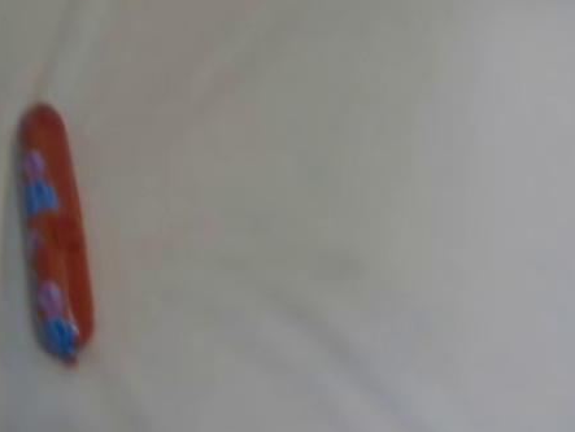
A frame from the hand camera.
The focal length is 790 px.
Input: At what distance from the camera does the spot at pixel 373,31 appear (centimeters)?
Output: Around 53.5 cm
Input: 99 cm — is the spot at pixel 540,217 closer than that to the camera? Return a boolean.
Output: True
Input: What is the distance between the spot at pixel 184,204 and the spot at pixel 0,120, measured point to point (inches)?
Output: Around 5.1 in
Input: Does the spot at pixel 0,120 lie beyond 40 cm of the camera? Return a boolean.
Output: True
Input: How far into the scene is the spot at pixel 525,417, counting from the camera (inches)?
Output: Around 15.1 in
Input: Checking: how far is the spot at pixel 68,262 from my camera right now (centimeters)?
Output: Around 40.1 cm
